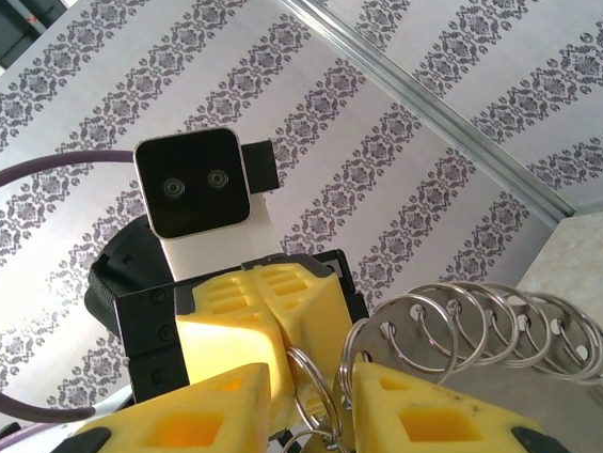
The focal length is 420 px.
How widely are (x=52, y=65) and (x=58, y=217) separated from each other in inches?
10.75

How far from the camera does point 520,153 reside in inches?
29.15

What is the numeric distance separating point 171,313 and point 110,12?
79.3 centimetres

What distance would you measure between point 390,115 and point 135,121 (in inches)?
18.47

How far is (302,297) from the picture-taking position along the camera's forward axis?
0.393ft

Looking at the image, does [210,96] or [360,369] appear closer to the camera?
[360,369]

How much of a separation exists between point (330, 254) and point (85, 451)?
0.15 m

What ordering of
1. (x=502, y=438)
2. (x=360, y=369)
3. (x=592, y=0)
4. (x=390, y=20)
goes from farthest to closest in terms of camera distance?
(x=390, y=20) → (x=592, y=0) → (x=360, y=369) → (x=502, y=438)

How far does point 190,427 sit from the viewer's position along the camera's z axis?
2.86 inches

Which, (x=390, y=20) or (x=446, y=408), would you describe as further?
(x=390, y=20)

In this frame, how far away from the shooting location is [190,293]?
148 mm

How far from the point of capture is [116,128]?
75.1 cm

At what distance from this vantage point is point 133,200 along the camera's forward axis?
0.74 m

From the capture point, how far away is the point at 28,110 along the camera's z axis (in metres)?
0.74

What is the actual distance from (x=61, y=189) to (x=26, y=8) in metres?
2.76

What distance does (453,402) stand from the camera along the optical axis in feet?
0.23

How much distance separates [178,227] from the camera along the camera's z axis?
180 millimetres

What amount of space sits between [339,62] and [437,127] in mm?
223

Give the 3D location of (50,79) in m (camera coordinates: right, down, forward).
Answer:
(-0.446, -0.261, 0.747)

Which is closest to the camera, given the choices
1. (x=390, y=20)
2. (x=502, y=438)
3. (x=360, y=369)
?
(x=502, y=438)

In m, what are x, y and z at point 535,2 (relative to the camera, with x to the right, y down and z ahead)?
(0.280, -0.268, 0.491)

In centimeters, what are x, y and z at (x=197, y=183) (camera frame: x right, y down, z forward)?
(-4.4, -1.8, 17.9)

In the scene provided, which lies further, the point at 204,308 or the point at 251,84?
the point at 251,84
